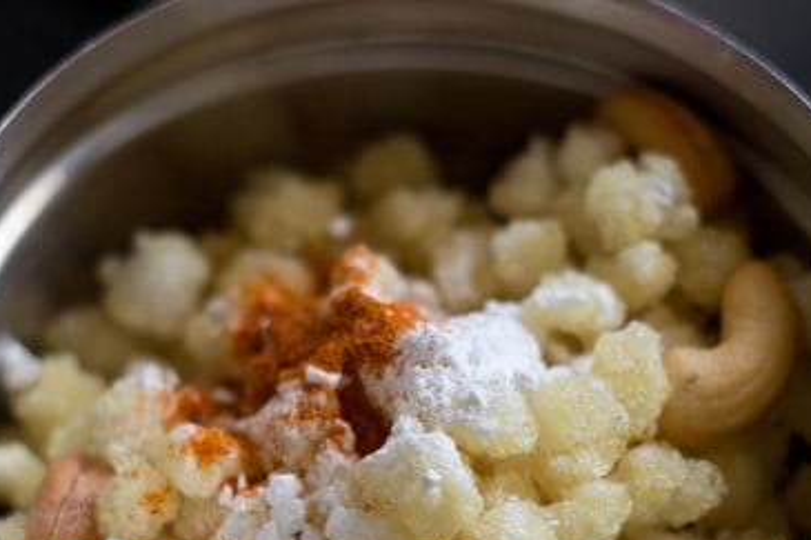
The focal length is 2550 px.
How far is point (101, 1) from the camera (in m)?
0.39
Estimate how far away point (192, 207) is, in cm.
34.4
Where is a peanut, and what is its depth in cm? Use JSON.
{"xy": [63, 510], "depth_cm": 29.8}
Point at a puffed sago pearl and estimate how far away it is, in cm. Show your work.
Pixel: (154, 283)
Opposite edges: (114, 318), (196, 245)
Size in the image = √((196 - 114)² + (318 - 245)²) = 110 px
Real size ≈ 1.4 cm
Depth = focal length · real size / size in the image = 2550 · 1.4 / 110 = 32.5 cm
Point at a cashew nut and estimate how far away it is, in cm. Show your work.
Pixel: (734, 361)
Opposite edges: (683, 445), (781, 278)
Size in the image = √((781 - 683)² + (445 - 278)²) = 194 px
Real size ≈ 2.3 cm
Depth = focal length · real size / size in the image = 2550 · 2.3 / 194 = 30.2 cm
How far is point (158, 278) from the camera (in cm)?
32.5
